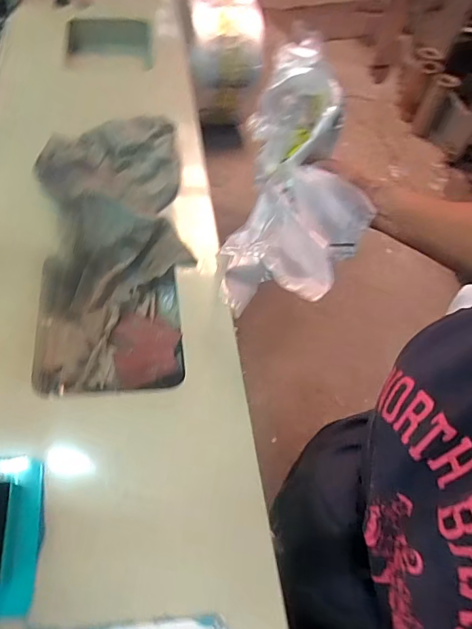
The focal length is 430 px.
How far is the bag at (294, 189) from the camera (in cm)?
51.1
